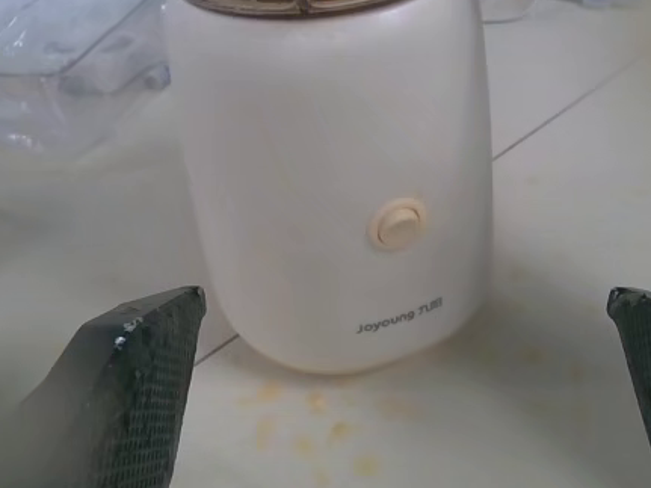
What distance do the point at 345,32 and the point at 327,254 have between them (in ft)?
0.25

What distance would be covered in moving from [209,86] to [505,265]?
6.64 inches

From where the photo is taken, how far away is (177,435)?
86mm

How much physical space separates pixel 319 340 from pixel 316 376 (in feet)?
0.08

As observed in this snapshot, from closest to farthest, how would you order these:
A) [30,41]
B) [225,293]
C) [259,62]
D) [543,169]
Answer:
[259,62] < [225,293] < [543,169] < [30,41]

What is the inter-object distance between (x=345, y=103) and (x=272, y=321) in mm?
98

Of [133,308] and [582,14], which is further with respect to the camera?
[582,14]

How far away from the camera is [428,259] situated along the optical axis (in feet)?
0.72

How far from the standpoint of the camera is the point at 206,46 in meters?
0.18

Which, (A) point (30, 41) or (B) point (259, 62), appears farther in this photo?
(A) point (30, 41)

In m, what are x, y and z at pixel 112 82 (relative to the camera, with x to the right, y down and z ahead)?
(-0.156, -0.119, 0.442)

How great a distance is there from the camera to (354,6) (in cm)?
17.3

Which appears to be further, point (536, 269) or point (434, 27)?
point (536, 269)

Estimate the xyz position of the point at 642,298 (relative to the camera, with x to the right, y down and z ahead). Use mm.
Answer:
(48, 8, 86)

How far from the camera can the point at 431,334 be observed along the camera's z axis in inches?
9.62

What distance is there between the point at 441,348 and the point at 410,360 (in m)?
0.01

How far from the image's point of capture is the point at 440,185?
8.11 inches

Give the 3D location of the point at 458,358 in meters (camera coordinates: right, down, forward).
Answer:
(0.057, 0.049, 0.249)

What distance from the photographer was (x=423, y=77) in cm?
18.4

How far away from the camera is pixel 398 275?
0.22 m

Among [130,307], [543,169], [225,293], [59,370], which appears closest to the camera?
[59,370]

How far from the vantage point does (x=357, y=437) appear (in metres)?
0.23
